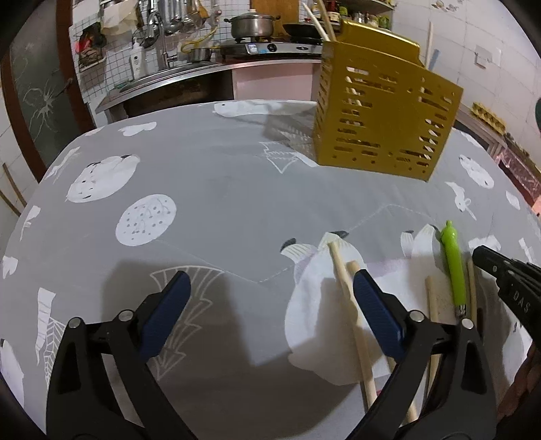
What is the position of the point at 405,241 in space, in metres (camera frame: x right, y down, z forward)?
(0.112, 0.022, 0.147)

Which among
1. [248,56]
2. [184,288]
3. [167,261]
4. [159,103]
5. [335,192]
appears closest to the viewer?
[184,288]

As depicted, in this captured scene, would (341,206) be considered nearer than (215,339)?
No

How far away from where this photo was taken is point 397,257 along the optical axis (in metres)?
0.14

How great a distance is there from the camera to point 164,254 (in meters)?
0.14

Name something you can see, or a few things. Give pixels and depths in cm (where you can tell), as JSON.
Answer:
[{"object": "steel pot", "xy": [252, 24]}, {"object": "wooden chopstick", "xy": [348, 305], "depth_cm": 11.7}, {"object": "grey printed tablecloth", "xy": [219, 190], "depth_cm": 18.2}]

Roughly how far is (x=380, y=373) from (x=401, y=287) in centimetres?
6.3

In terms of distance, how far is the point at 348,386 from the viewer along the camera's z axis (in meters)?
0.08

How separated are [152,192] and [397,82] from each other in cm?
25.2

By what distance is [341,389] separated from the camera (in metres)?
0.08

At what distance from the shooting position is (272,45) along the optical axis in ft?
2.66

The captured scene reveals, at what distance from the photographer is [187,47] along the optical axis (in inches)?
35.25

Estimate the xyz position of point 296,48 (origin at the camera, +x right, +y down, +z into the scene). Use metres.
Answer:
(0.143, -0.925, 0.877)

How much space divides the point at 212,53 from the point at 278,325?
142.4cm

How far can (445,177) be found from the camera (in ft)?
0.69

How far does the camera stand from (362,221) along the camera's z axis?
0.531ft

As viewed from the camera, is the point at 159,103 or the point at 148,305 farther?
the point at 159,103

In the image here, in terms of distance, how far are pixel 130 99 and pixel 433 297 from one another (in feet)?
3.48
